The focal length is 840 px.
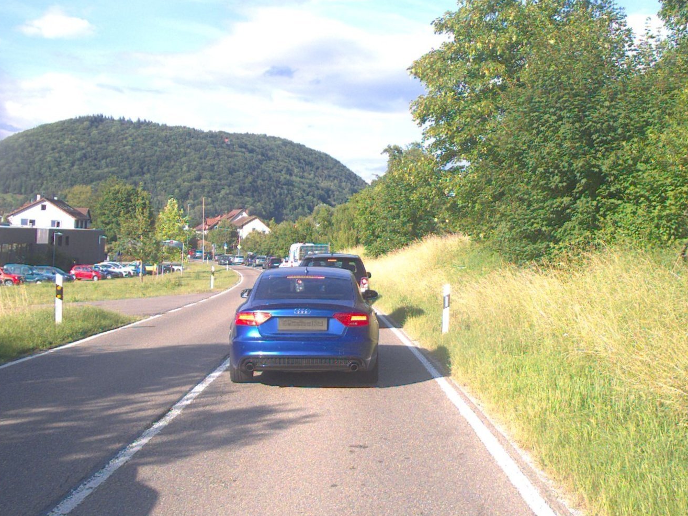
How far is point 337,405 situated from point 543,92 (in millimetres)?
20030

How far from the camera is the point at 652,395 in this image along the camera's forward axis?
8.00 meters

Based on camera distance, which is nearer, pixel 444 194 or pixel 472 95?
pixel 472 95

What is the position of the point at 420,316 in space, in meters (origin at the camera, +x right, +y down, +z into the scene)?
(1.82, 1.33, 19.91)

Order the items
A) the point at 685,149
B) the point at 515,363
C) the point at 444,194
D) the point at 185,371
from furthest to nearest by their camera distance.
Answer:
the point at 444,194
the point at 685,149
the point at 185,371
the point at 515,363

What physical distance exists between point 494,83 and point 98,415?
79.8ft

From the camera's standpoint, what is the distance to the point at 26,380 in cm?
1061

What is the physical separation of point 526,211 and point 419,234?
39.9m

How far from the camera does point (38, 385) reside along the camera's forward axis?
10106 millimetres

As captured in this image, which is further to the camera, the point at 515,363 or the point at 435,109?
the point at 435,109

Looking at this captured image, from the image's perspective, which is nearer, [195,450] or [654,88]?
[195,450]

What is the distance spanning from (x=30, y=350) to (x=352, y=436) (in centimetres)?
775

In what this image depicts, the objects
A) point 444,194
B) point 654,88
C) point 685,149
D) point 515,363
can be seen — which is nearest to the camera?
point 515,363

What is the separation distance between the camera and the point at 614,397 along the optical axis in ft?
26.9

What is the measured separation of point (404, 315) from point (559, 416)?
13.7 metres

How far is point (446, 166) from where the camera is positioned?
34466 mm

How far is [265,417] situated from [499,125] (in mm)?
22243

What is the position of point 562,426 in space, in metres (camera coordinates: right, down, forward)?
(1.80, 1.32, 6.88)

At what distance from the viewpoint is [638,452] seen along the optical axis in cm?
589

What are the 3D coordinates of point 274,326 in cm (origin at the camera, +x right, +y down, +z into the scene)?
(-78, 74, 959)

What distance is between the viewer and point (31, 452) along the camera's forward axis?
6.73 m

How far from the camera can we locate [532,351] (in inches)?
486

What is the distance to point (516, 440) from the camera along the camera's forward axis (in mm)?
7212
